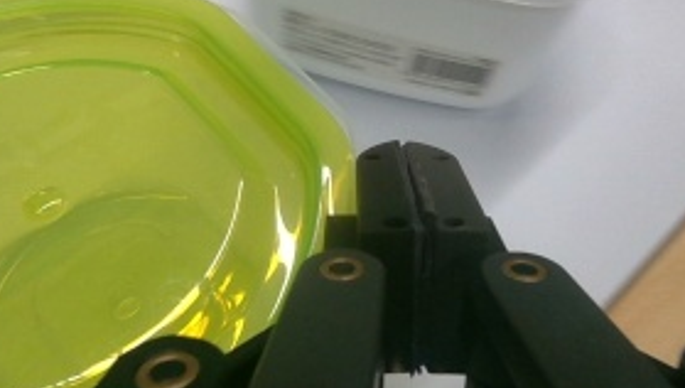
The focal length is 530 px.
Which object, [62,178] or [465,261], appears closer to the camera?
[465,261]

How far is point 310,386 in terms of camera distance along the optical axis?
0.06 meters

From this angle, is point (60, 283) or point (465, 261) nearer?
point (465, 261)

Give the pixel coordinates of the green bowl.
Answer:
(69, 229)

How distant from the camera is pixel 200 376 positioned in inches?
2.41

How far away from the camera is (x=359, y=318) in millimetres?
68

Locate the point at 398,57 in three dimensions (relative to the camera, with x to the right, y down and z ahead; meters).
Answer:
(0.018, -0.043, 0.168)

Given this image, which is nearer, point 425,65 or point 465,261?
point 465,261

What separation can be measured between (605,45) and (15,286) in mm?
228

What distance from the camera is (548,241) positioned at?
17.1 cm

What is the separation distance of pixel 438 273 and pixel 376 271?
0.01m

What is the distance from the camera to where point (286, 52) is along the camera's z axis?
0.18 m

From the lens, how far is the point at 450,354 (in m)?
0.09

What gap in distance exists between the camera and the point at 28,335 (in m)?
0.12

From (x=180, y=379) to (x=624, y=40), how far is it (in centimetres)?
23.3

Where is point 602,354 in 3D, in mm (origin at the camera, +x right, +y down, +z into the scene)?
(30, 18, 59)

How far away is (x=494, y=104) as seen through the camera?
0.601ft

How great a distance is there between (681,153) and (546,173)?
0.06 m
